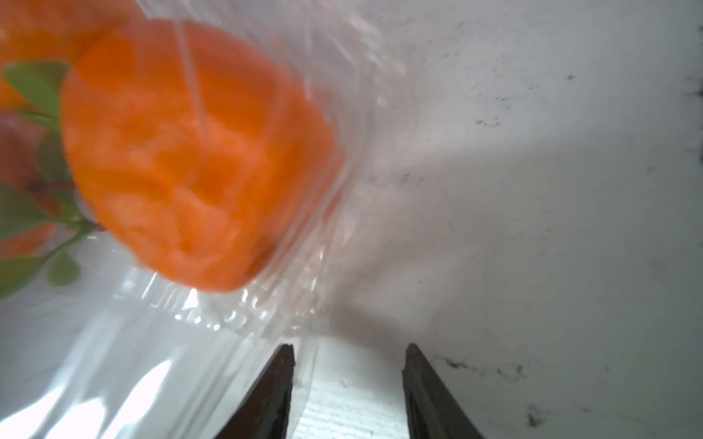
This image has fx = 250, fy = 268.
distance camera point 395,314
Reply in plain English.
Measured from the camera, point 395,314 is 10.6cm away.
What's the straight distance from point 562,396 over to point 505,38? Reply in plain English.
The estimated distance from point 505,38 to point 562,396 is 12.8cm.
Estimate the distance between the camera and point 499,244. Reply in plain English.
In camera coordinates, point 499,244 has a depth of 9.6cm.
